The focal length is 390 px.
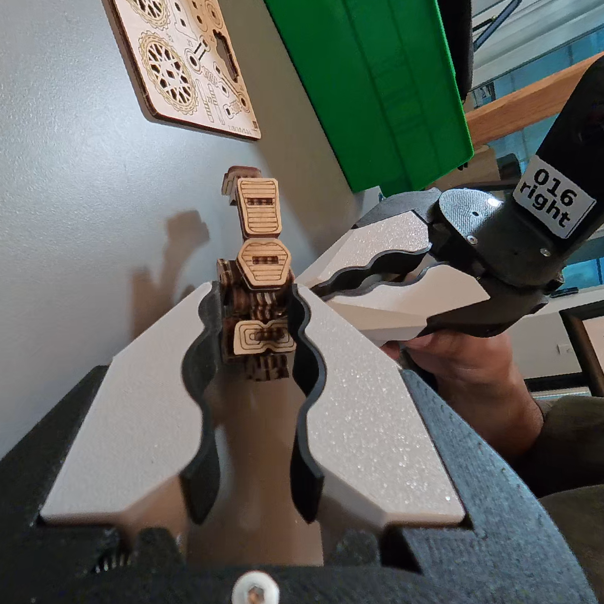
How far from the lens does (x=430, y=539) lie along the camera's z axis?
0.199ft

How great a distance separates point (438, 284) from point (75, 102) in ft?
0.536

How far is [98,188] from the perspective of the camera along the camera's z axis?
0.126m

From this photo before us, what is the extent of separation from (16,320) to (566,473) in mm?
408

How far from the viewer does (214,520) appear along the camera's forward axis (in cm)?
13.3

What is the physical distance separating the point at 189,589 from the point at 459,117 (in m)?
0.351

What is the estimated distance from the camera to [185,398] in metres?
0.082

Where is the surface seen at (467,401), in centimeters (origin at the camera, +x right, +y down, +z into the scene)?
(14.0, 9.0, 35.4)

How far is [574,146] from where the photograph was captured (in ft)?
0.652

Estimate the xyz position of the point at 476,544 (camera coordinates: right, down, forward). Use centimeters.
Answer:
(2.6, 3.8, 6.0)

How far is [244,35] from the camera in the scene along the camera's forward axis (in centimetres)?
25.8

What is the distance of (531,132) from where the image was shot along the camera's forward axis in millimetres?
5168

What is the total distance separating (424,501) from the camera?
6.6 cm

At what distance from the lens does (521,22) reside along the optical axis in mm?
5288

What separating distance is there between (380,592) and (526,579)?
2.3cm

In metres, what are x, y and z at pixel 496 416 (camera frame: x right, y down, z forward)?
(0.167, 0.105, 0.360)
